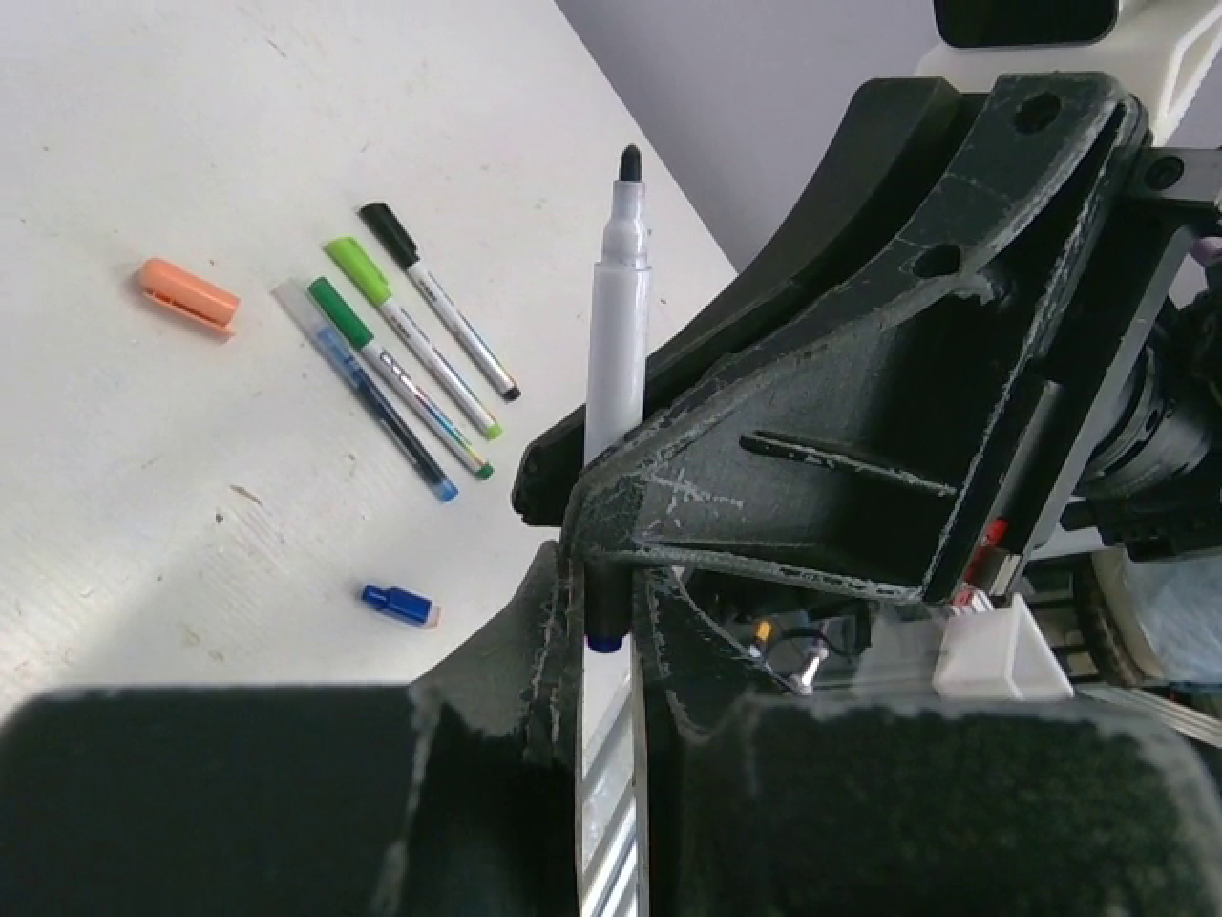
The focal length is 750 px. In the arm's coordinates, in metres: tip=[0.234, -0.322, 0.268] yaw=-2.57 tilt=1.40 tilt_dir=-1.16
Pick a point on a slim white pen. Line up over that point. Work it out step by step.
Slim white pen: at (621, 276)
Spot straight below the gripper: (612, 556)
Error right in the picture ≈ -0.038 m
Error up in the picture ≈ 0.023 m
Picture right, in the arm's axes = (cos(yaw), sin(yaw)) = (cos(-2.57), sin(-2.57)) = (-0.841, -0.541)
Picture up, in the arm's axes = (-sin(yaw), cos(yaw)) = (0.541, -0.841)
Move = error right × picture right + error up × picture up = -0.038 × (-0.841, -0.541) + 0.023 × (0.541, -0.841) = (0.044, 0.001) m
New position = tip + move = (0.234, -0.322) + (0.044, 0.001) = (0.278, -0.321) m
Distance to move = √(0.044² + 0.001²) = 0.044 m
Already lined up (within 0.02 m)? 0.044 ≥ 0.02, so no
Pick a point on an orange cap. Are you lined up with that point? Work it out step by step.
Orange cap: at (167, 285)
Spot straight below the gripper: (612, 556)
Error right in the picture ≈ -0.070 m
Error up in the picture ≈ 0.165 m
Picture right, in the arm's axes = (cos(yaw), sin(yaw)) = (cos(-2.57), sin(-2.57)) = (-0.841, -0.541)
Picture up, in the arm's axes = (-sin(yaw), cos(yaw)) = (0.541, -0.841)
Move = error right × picture right + error up × picture up = -0.070 × (-0.841, -0.541) + 0.165 × (0.541, -0.841) = (0.148, -0.101) m
New position = tip + move = (0.234, -0.322) + (0.148, -0.101) = (0.382, -0.423) m
Distance to move = √(0.148² + (-0.101)²) = 0.179 m
Lined up (within 0.02 m)? 0.179 ≥ 0.02, so no
